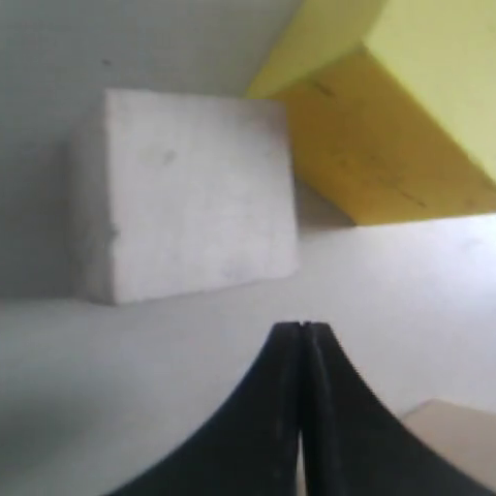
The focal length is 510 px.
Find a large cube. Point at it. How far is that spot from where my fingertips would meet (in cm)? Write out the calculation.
Where the fingertips would meet: pixel (307, 360), depth ≈ 12.0 cm
Large cube: pixel (182, 190), depth ≈ 9.5 cm
Forward = object depth − fingertip depth = 9.5 − 12.0 = -2.5 cm
Right of the fingertips ≈ -2.4 cm
Down from the fingertips ≈ -3.8 cm
Straight-line distance = √(forward² + right² + down²) = √((-2.5)² + (-2.4)² + (-3.8)²) = 5.1 cm
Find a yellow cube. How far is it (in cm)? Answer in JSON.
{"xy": [423, 102], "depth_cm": 10.6}
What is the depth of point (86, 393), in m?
0.123
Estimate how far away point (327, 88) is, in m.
0.113
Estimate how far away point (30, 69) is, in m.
0.121
